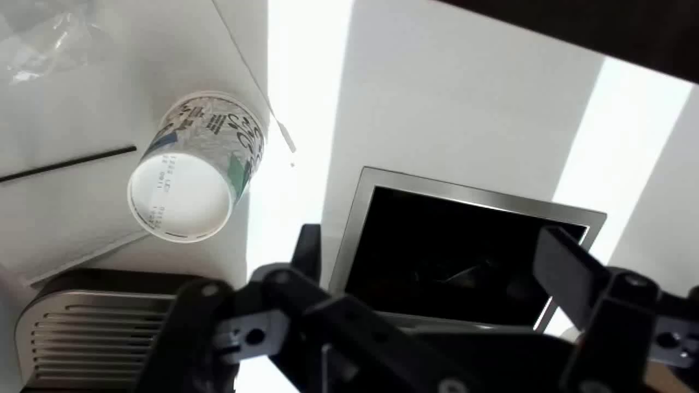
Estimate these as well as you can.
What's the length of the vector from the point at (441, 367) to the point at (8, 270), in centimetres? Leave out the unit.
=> 46.5
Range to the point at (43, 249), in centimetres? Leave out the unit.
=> 37.8
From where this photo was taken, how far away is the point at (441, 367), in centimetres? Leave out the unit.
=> 7.4
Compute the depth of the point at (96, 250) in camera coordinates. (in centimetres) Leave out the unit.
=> 38.4
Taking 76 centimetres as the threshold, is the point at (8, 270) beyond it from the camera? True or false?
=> False
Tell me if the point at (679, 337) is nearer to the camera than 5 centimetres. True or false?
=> False
